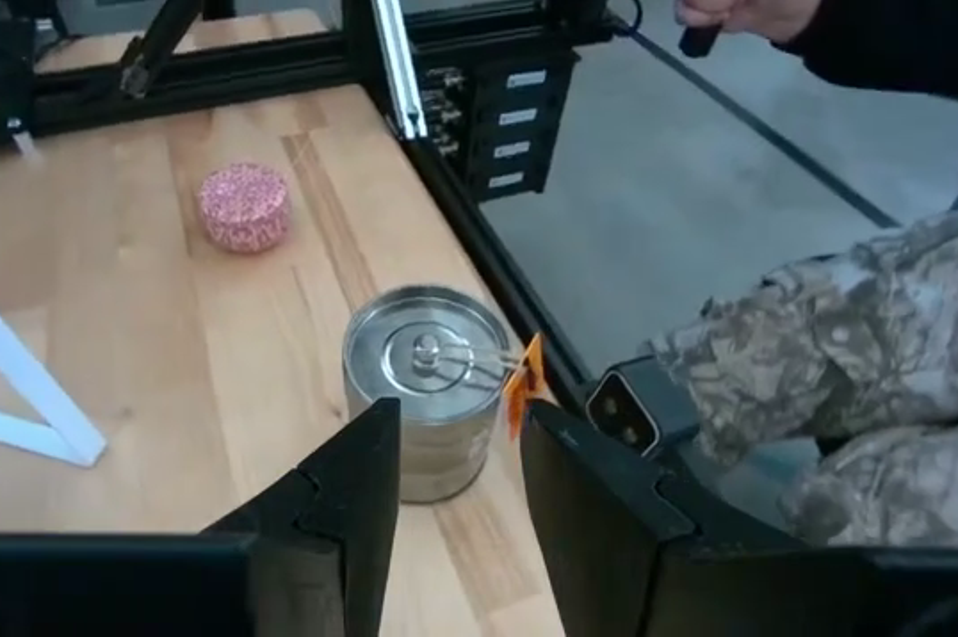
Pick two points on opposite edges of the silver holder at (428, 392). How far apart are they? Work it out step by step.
Physical span: about 10.2 cm
Edges: (381, 296), (483, 465)
Apparent span = sqrt((483 - 381)^2 + (465 - 296)^2) = 197 px
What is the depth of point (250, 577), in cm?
3.5
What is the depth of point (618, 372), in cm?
29.1
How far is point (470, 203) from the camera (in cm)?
45.2
